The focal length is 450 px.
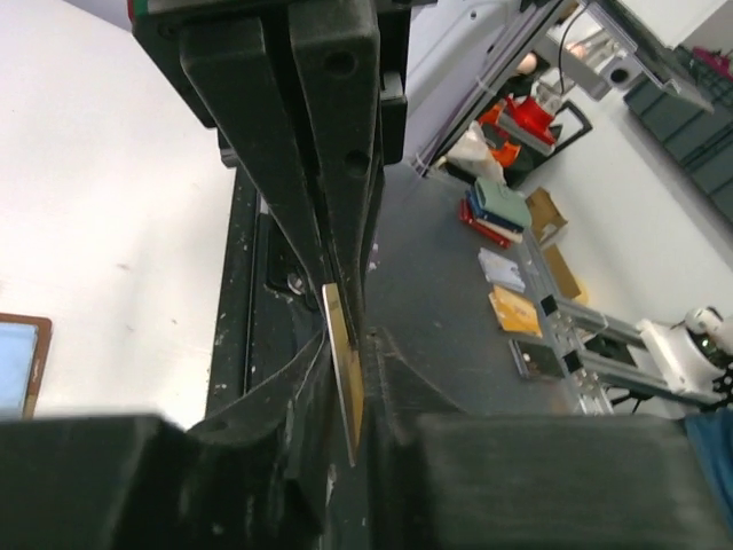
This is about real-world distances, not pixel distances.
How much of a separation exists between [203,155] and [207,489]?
551 millimetres

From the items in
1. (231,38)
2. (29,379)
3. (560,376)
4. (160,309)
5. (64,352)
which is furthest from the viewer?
(560,376)

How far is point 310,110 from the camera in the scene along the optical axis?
123 mm

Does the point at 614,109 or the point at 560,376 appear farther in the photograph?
the point at 614,109

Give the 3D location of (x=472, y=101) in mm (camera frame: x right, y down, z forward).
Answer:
(168, -292, 728)

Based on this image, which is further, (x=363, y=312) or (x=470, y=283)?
(x=470, y=283)

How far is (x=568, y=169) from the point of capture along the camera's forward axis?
2712mm

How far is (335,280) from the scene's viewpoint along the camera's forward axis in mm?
167

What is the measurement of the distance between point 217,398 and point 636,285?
2.446 meters

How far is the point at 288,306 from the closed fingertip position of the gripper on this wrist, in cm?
33.0

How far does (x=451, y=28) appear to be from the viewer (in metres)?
0.558

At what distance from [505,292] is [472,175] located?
27.8cm

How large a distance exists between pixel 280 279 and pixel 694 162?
2.398m

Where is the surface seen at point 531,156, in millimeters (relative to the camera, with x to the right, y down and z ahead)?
(610, -466, 1675)

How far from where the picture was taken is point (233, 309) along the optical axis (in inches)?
16.96

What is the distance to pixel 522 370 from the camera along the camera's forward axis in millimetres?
626

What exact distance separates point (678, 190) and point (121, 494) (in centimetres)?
270.6

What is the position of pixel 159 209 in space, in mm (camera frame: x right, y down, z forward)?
(-211, -72, 449)

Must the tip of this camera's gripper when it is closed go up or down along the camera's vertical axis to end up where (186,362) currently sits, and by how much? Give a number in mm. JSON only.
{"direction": "down", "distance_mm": 50}

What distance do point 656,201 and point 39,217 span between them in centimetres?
261.0

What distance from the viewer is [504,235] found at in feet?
2.651

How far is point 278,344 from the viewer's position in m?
0.437

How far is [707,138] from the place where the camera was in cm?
208.8

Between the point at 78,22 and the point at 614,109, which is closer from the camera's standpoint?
the point at 78,22

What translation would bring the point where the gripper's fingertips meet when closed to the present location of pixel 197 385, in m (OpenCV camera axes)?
(-0.135, 0.067, 0.217)

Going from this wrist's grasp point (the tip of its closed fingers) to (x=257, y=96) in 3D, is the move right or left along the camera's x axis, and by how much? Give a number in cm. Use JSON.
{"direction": "left", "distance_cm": 2.3}

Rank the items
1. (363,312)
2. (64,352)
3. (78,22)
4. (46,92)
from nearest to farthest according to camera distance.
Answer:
(363,312)
(64,352)
(46,92)
(78,22)
